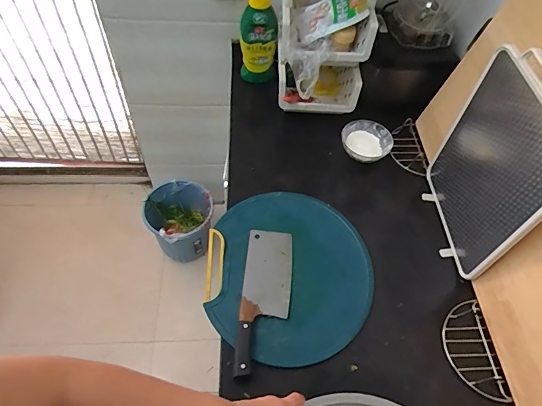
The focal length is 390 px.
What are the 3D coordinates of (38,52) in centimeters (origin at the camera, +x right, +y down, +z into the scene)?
(-80.9, -52.4, 136.3)

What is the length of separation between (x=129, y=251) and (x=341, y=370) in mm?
1115

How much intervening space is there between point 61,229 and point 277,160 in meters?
0.988

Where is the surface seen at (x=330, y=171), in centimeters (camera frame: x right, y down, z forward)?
(17.0, -9.0, 111.9)

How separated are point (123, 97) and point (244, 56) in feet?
2.085

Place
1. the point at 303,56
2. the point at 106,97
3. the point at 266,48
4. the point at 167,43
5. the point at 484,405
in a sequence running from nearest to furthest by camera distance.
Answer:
the point at 484,405, the point at 303,56, the point at 266,48, the point at 167,43, the point at 106,97

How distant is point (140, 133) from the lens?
4.925ft

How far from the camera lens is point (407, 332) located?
2.347 feet

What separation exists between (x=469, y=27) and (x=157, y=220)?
1.176m

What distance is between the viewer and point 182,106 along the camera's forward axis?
4.445 feet

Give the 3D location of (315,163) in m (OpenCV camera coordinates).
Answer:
(0.126, -0.113, 1.120)

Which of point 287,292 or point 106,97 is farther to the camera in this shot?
point 106,97

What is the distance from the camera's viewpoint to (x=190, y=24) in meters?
1.132

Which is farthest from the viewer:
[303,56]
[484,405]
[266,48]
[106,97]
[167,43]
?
[106,97]

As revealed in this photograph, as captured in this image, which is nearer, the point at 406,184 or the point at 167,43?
the point at 406,184

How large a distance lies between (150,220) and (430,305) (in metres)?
1.082

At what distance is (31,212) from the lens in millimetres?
1613

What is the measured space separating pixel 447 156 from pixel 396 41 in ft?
1.049

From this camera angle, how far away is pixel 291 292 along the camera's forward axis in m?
0.741

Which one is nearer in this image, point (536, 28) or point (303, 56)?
point (536, 28)

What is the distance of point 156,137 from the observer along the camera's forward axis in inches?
59.08

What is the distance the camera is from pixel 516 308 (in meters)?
0.667

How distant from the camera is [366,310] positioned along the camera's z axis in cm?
73.5
